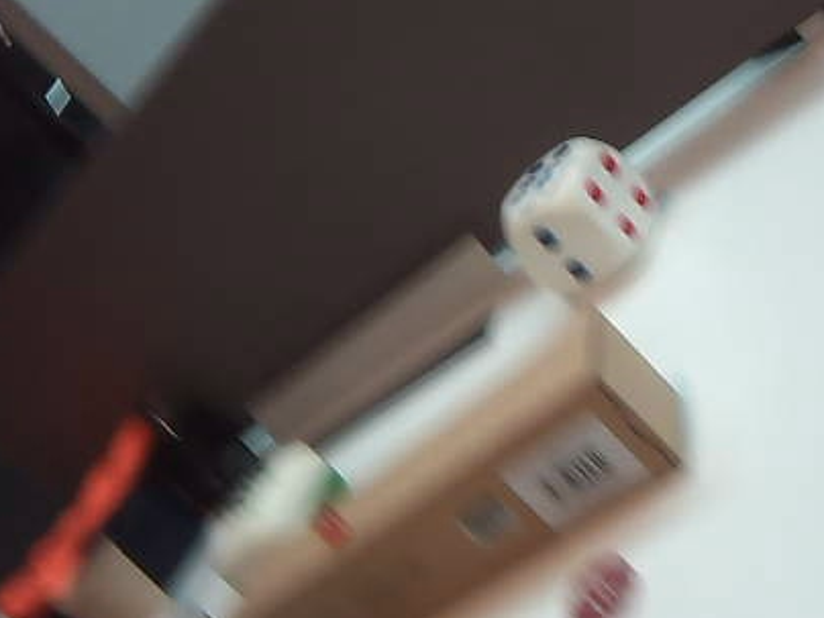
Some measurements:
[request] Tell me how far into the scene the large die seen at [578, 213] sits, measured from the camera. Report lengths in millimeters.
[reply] 626 millimeters
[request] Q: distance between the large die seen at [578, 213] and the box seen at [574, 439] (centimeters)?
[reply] 23.6 centimeters
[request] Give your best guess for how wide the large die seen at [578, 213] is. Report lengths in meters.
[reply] 0.102 meters
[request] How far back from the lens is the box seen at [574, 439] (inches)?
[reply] 16.9 inches
